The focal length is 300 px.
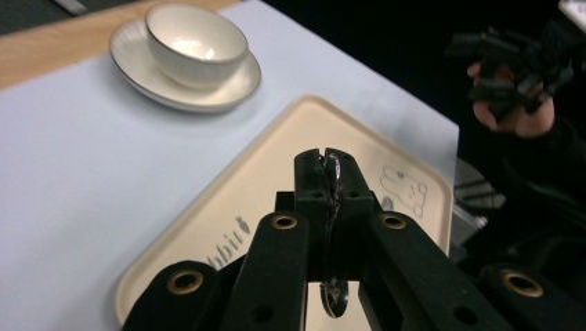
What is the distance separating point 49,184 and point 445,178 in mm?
485

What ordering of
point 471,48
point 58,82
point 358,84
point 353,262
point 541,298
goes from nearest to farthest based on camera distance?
point 541,298
point 353,262
point 58,82
point 471,48
point 358,84

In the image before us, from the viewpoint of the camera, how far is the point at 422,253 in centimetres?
6.4

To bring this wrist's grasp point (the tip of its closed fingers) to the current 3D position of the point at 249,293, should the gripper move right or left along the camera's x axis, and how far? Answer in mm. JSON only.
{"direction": "left", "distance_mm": 17}

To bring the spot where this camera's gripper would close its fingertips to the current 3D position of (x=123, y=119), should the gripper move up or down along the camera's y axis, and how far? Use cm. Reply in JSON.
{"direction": "up", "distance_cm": 5.8}

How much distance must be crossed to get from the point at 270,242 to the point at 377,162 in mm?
391

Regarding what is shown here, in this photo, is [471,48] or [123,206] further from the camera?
[471,48]

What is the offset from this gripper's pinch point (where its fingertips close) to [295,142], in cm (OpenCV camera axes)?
(-0.7, -3.8, 28.4)

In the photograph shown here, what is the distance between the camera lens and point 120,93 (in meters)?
0.34

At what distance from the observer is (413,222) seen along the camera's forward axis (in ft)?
0.25

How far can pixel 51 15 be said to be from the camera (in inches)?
50.85

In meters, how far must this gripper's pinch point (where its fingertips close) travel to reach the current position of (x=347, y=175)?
0.02

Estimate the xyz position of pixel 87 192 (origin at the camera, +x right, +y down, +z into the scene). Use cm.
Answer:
(-18.2, 2.3, 26.4)

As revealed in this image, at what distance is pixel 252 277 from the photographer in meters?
0.06

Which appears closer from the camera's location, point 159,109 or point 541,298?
point 541,298

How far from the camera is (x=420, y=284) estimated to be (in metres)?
0.06

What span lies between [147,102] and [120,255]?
7.30 inches

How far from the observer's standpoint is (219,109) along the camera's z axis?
35.6 cm

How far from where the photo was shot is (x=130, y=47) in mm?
368

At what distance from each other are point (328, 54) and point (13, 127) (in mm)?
492

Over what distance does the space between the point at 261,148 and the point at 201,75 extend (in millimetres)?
108

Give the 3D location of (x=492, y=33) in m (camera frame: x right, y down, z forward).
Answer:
(0.262, -0.174, 0.390)

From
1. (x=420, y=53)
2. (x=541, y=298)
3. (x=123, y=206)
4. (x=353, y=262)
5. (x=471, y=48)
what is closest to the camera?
(x=541, y=298)

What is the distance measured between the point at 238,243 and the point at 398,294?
0.789 feet

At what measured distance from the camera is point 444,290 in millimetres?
54

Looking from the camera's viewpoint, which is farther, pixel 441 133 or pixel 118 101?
pixel 441 133

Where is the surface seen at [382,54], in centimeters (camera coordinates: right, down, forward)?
(32.9, -41.2, 110.4)
